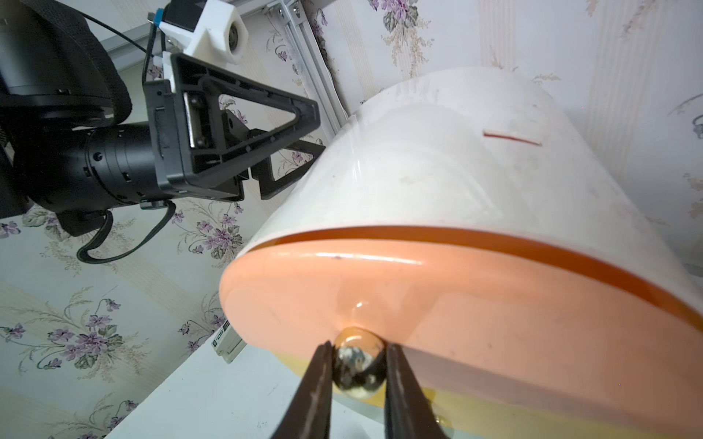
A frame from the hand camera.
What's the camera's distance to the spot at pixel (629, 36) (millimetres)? ~230 mm
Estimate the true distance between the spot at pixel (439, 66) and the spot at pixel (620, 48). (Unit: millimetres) ~194 mm
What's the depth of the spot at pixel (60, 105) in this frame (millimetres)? ~168 mm
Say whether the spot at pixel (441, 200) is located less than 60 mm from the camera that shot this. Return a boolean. false
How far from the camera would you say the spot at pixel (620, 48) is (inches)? ~9.3 in
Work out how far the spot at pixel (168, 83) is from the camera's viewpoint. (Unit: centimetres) ~14.9 cm
